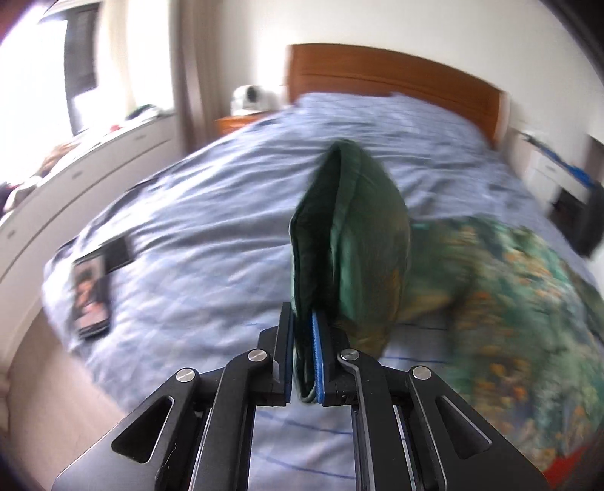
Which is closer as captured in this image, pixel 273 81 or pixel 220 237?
pixel 220 237

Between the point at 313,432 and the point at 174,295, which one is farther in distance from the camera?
the point at 174,295

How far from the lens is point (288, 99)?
1.587m

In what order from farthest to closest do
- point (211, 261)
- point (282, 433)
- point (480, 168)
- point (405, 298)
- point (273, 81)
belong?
point (273, 81) > point (480, 168) > point (211, 261) > point (405, 298) > point (282, 433)

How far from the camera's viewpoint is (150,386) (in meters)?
0.195

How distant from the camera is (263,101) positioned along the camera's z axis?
5.715 feet

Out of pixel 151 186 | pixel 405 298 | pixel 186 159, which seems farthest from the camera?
pixel 186 159

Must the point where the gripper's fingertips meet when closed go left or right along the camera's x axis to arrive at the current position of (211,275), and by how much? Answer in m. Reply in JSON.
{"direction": "left", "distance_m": 0.127}

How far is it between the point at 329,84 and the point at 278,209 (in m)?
1.565

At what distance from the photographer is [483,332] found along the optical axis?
0.730 feet

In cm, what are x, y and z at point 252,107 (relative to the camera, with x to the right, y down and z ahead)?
(-40.8, -122.2, 169.7)

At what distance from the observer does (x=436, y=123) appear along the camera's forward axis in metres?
1.113

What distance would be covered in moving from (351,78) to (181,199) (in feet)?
5.248

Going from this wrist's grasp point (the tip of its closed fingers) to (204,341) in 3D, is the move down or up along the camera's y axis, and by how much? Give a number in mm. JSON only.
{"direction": "down", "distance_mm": 73}

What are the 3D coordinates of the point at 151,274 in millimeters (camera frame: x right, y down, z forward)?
(-233, 37, 310)

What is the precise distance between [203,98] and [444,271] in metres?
2.131

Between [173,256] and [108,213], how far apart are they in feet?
1.144

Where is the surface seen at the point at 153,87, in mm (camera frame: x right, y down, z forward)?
(-1282, -1424, 1347)

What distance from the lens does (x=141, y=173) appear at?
143.0 centimetres

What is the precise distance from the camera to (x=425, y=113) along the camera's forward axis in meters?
1.138

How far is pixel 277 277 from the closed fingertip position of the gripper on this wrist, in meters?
0.192

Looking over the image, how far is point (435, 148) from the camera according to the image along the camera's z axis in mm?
977

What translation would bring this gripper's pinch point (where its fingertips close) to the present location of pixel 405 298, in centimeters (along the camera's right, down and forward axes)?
(13.0, 2.4, 13.4)

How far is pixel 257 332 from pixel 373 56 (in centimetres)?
188.1

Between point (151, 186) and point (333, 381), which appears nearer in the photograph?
point (333, 381)

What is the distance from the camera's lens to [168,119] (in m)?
1.480

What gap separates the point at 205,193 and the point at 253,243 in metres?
0.212
